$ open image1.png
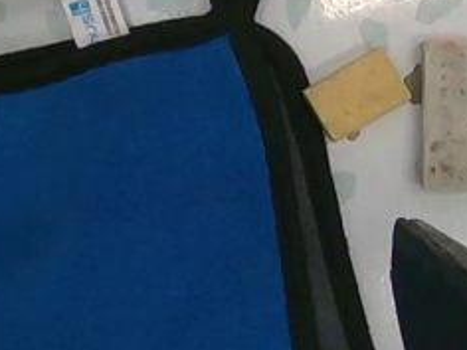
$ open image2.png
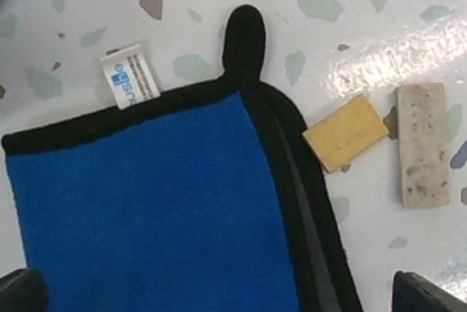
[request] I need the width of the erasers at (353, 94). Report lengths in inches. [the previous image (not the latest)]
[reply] 0.9 inches
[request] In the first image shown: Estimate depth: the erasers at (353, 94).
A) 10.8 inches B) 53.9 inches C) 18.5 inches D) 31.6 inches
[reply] A) 10.8 inches
